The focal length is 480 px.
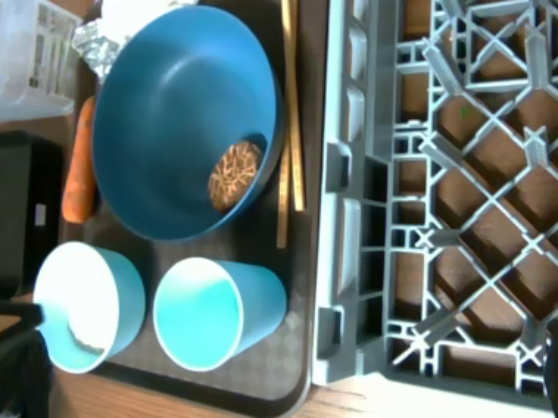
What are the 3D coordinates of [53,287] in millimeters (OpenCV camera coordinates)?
(-224, 78, 490)

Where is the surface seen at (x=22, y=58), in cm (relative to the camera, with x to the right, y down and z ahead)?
(-25.3, -15.0, 48.0)

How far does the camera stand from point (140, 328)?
1.553ft

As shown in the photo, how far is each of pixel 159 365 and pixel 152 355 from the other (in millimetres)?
13

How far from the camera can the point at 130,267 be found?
468mm

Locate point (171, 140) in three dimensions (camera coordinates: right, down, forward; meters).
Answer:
(-0.103, -0.067, 0.467)

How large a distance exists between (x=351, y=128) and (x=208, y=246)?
0.656 feet

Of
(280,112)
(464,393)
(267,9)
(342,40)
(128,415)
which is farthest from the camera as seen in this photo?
(128,415)

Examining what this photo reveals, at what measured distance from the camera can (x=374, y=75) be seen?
0.314 metres

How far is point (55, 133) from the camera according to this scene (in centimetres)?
56.2

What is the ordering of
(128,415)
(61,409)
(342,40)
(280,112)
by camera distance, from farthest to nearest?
(61,409), (128,415), (280,112), (342,40)

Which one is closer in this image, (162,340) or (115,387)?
(162,340)

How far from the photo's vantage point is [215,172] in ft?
1.340

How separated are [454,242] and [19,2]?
18.20 inches

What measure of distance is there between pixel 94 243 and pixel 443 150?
374mm

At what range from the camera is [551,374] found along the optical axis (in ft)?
0.291

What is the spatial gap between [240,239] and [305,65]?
0.158 m

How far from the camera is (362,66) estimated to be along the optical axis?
30.2 cm

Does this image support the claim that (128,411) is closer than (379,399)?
No

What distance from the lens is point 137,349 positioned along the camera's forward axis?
47.5cm

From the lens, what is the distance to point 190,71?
0.452 metres

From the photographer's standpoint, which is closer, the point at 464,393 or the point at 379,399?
the point at 464,393

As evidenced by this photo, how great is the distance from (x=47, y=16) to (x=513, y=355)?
1.734 ft
